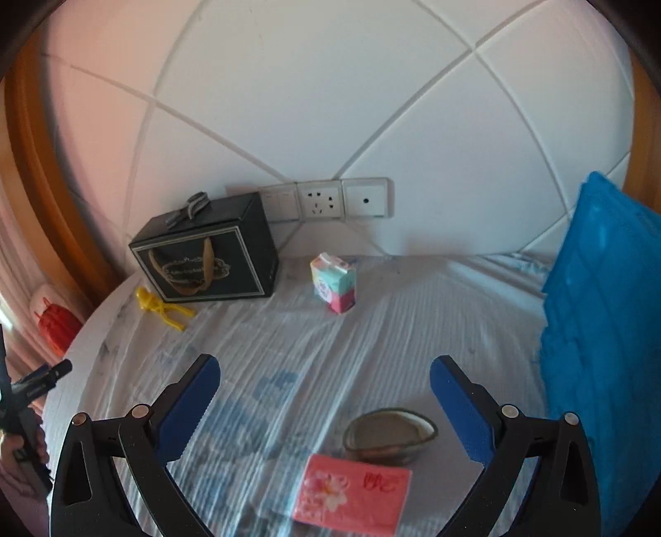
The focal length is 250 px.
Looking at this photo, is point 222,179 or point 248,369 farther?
point 222,179

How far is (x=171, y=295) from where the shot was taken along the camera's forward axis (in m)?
0.50

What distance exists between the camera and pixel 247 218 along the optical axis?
1.303ft

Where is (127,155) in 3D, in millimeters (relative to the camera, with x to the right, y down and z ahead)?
(-480, -307, 422)

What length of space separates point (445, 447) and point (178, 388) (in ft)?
1.04

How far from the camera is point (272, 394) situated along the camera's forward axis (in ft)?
1.12

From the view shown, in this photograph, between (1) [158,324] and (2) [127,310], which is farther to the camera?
(2) [127,310]

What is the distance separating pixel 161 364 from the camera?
0.39 m

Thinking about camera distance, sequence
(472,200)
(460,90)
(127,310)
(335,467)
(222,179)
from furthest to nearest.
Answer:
1. (127,310)
2. (222,179)
3. (472,200)
4. (460,90)
5. (335,467)

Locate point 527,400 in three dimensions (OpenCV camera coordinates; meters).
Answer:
(0.297, 0.175, 0.256)

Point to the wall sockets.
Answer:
(326, 200)

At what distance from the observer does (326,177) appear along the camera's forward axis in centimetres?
44.7

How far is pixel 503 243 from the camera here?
1.544 feet

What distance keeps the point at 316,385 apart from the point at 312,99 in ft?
1.50

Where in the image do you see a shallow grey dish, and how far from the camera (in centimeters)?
(390, 434), 25.5 centimeters

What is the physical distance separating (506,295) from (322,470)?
43.6cm

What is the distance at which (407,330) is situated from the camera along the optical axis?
1.290ft

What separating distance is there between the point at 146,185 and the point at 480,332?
777 mm

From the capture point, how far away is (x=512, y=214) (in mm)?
422
